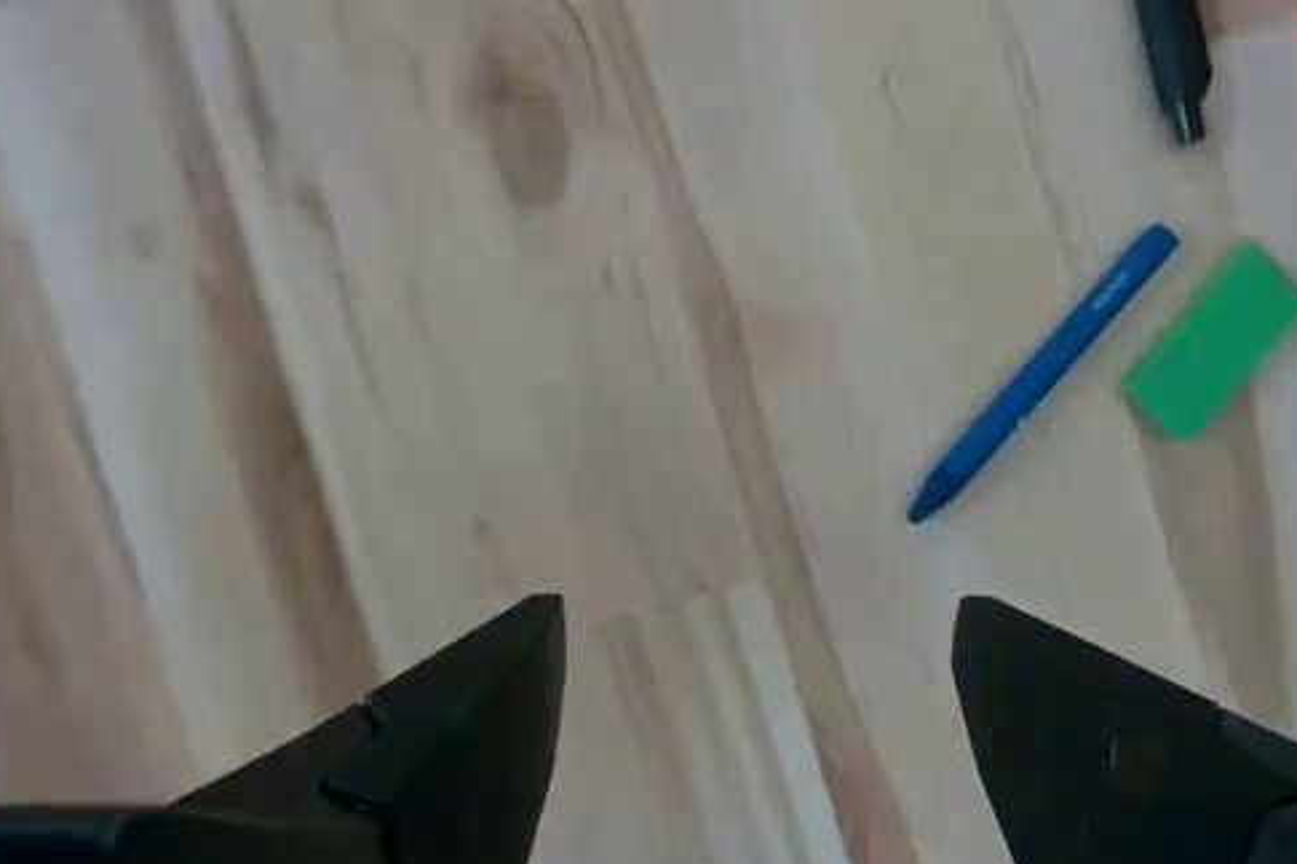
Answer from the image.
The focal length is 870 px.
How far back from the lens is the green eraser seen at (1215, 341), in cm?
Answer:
about 20.1 centimetres
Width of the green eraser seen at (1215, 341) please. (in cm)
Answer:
about 2.3 centimetres
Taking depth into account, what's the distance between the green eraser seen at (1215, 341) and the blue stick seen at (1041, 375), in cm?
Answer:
about 4.3 centimetres
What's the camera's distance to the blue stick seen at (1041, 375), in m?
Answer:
about 0.198 metres
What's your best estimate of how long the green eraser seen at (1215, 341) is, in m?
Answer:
about 0.049 metres
